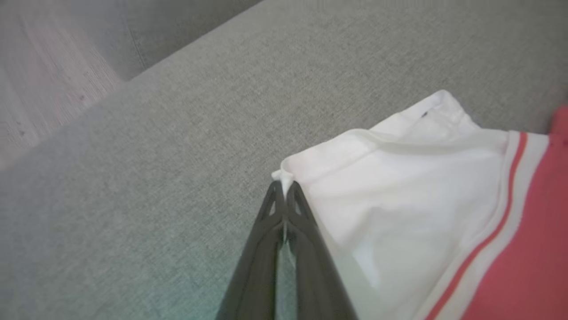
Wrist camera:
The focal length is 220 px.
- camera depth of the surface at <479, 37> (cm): 14
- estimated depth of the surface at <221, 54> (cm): 14
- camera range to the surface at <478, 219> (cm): 10
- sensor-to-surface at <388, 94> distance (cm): 13
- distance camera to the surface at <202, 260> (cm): 10
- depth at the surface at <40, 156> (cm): 12
